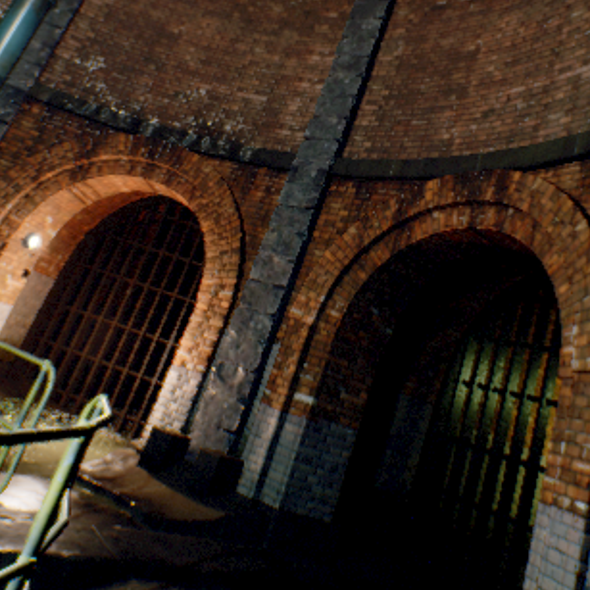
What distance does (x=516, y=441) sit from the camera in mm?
8947

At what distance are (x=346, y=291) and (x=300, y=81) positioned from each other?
388 cm

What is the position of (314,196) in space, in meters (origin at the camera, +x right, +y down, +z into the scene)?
(0.29, -1.45, 8.77)

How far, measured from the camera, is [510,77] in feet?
24.1

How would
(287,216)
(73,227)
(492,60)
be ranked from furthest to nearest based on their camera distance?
(73,227)
(287,216)
(492,60)

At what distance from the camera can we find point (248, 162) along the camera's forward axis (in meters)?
9.63

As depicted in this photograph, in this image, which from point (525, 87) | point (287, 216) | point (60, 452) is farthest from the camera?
point (60, 452)

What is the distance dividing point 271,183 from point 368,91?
2081 millimetres

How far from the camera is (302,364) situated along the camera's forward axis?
824cm

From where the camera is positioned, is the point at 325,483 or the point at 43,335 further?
the point at 43,335

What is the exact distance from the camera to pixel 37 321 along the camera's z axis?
12.7m

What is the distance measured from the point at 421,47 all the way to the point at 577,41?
2.72 meters

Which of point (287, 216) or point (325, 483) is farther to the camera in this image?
point (287, 216)

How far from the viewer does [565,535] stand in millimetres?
4797

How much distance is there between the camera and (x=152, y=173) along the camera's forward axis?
33.3 feet

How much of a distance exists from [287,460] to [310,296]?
6.47ft

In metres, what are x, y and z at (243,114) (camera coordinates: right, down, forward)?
(-0.86, -3.06, 10.01)

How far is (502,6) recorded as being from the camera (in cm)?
788

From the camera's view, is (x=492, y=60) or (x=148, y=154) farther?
(x=148, y=154)

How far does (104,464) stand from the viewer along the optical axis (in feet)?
26.8

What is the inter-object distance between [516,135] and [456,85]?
5.10 ft

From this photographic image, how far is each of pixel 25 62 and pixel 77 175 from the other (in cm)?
213

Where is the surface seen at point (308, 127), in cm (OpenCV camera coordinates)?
(22, -262, 922)
